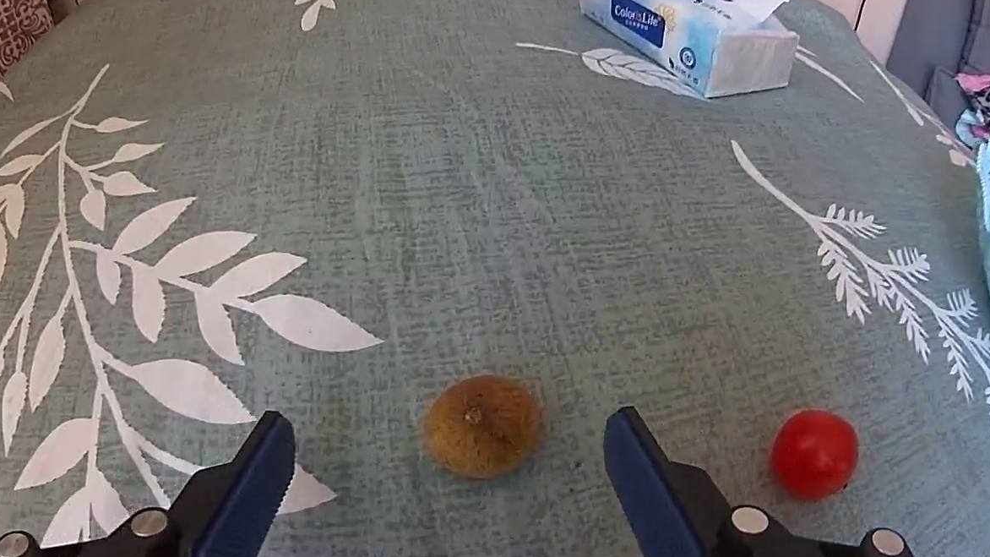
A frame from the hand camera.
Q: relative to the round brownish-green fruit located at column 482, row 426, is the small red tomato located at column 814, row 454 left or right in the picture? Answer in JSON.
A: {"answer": "right"}
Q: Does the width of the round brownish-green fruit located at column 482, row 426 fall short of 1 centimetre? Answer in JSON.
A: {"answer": false}
